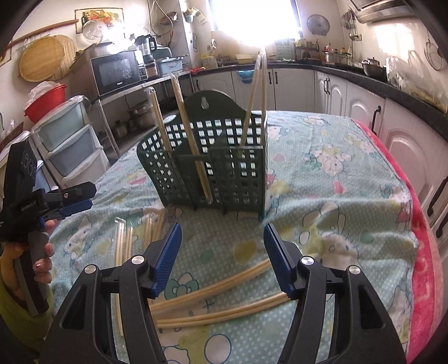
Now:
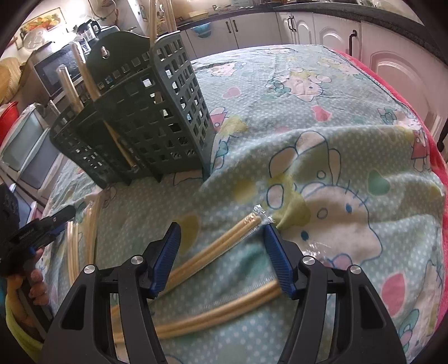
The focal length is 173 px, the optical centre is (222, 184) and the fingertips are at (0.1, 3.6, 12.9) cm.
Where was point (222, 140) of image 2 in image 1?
[274, 196]
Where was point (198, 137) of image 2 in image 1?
[264, 192]
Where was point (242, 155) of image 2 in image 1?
[288, 210]
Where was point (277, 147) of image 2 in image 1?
[309, 209]
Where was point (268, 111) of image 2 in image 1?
[304, 180]
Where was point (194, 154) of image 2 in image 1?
[260, 203]
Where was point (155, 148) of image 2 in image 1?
[234, 192]
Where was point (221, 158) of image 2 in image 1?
[275, 209]
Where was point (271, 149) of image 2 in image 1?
[305, 209]
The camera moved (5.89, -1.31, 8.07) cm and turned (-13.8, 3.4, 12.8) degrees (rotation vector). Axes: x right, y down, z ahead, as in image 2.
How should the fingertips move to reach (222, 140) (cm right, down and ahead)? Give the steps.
In image 1: (274, 196)
Lens distortion: too large to triangulate
Depth ≈ 17.4 cm
Right of the camera = (x - centre x) × depth / focal length = (222 - 222) × 17.4 / 173 = 0.0 cm
Down from the camera = (y - centre y) × depth / focal length = (140 - 184) × 17.4 / 173 = -4.4 cm
Offset = (right, down, depth) - fingertips = (0.0, -4.4, 17.4) - (0.1, 3.6, 12.9) = (-0.1, -8.0, 4.5) cm
Would the fingertips close on that exact spot? no
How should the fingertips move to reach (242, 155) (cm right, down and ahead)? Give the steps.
In image 1: (288, 210)
Lens distortion: too large to triangulate
Depth ≈ 14.9 cm
Right of the camera = (x - centre x) × depth / focal length = (242 - 222) × 14.9 / 173 = 1.7 cm
Down from the camera = (y - centre y) × depth / focal length = (155 - 184) × 14.9 / 173 = -2.5 cm
Offset = (right, down, depth) - fingertips = (1.7, -2.5, 14.9) - (0.1, 3.6, 12.9) = (1.6, -6.1, 2.0) cm
Would the fingertips close on that exact spot? no
